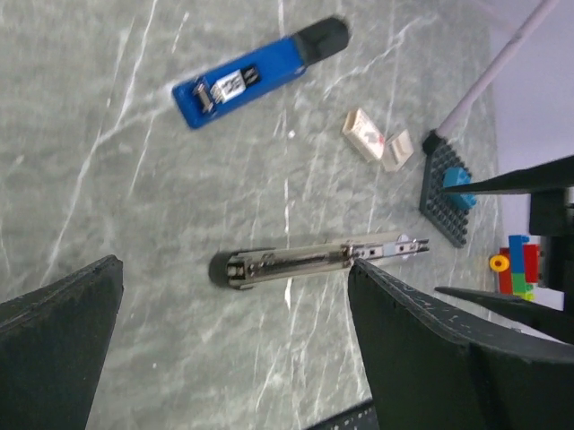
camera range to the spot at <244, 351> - 29 cm
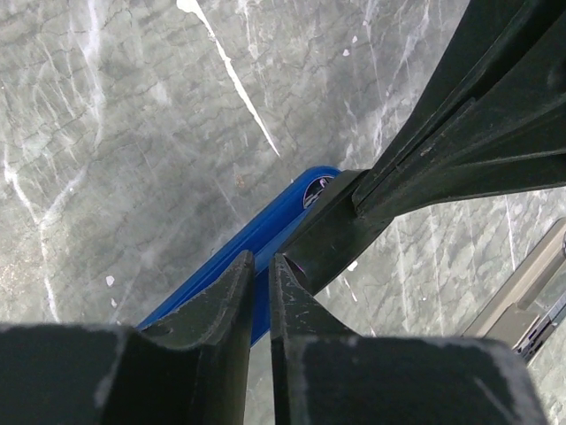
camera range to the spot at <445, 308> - 25 cm
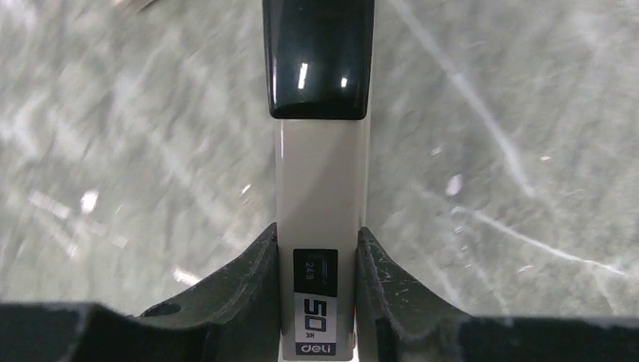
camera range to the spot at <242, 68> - 16 cm
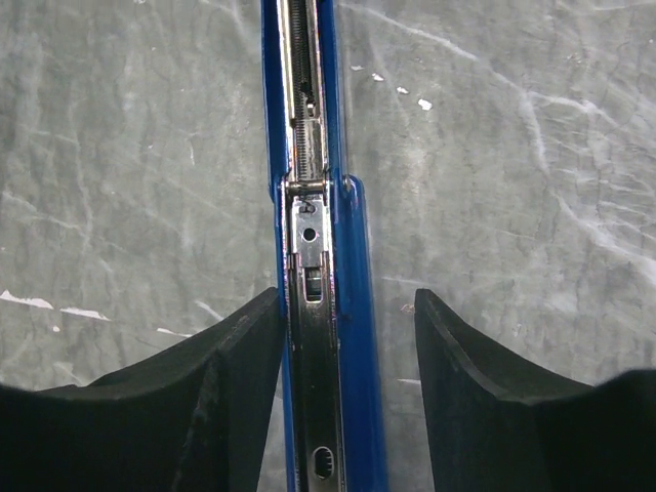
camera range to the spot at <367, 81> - 17 cm
